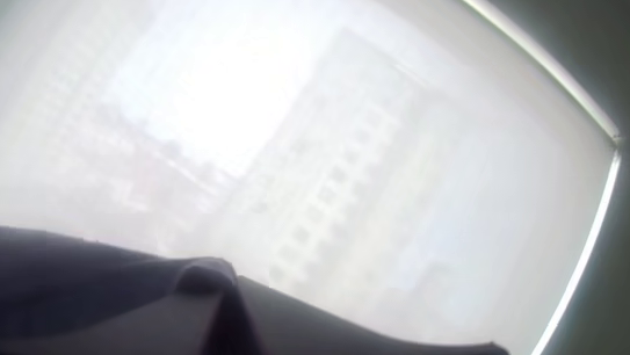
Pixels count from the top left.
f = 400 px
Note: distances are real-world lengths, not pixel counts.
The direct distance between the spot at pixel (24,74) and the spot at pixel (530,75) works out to one hundred one centimetres.
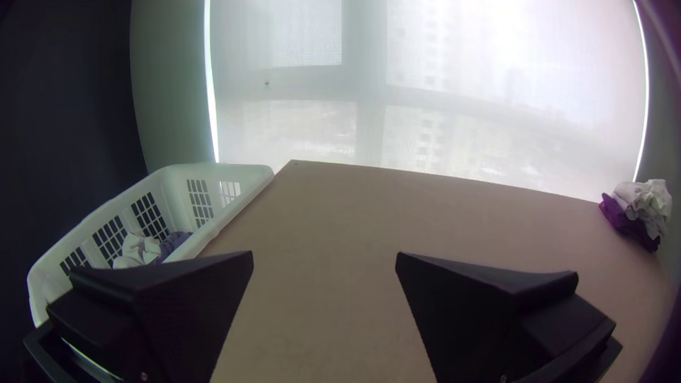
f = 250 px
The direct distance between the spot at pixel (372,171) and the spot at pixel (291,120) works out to thirty-three centimetres.
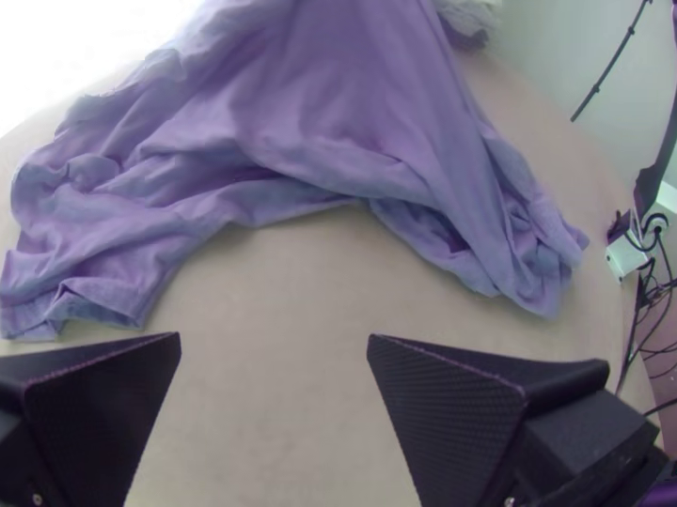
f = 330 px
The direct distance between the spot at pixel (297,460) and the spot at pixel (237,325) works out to ten centimetres.
